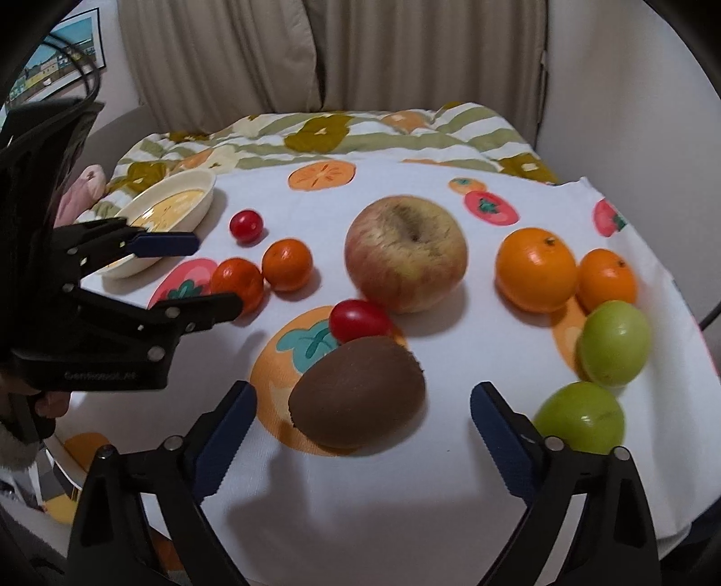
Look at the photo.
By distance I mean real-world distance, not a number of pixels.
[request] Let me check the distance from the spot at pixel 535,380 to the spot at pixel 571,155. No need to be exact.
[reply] around 1.13 m
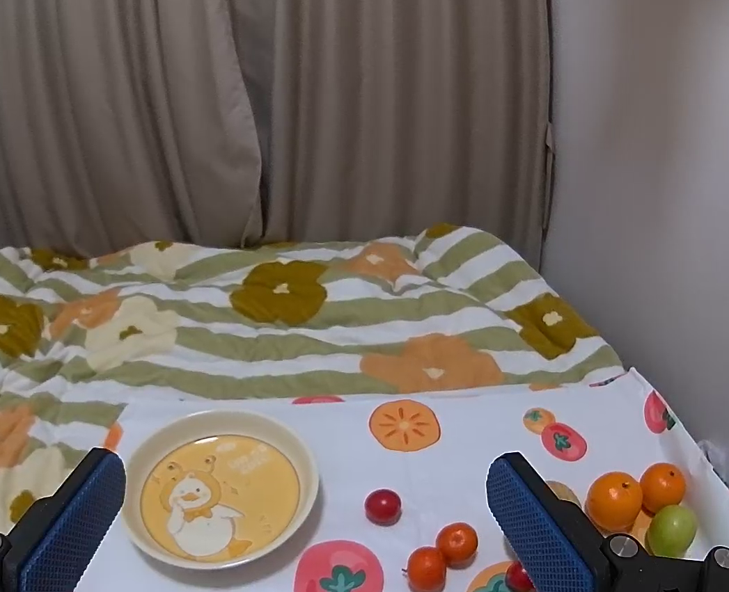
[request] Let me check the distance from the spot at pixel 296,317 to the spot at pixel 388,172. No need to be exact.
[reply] around 0.68 m
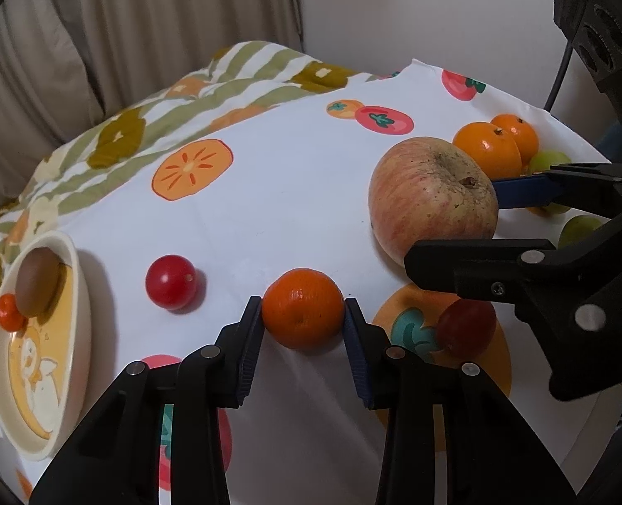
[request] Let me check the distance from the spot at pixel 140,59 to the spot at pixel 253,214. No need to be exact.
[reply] around 1.18 m
